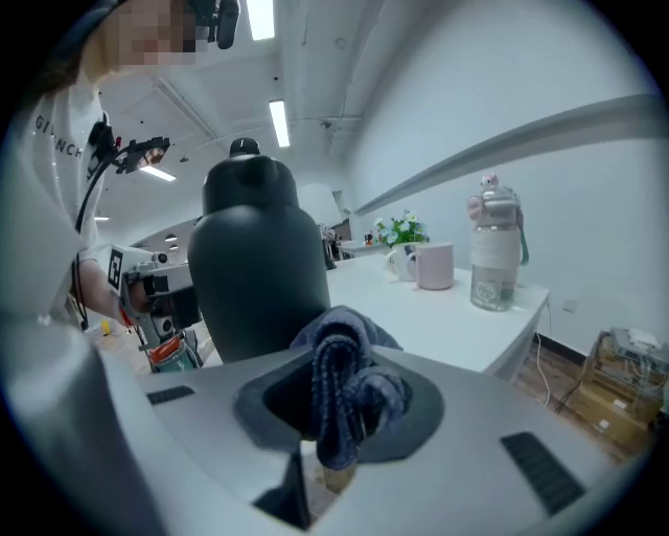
The surface at (202, 222) closer than the surface at (356, 177)? Yes
The surface at (340, 362) closer than the surface at (254, 260)? Yes
Please tell me the depth of the surface at (252, 227) as seen from the camera. Roughly is fine. 100 millimeters
The surface at (210, 221) — depth? Roughly is fine. 96 millimeters
Tell me the distance from the viewpoint to the surface at (287, 277). Roughly is fine. 113 millimeters
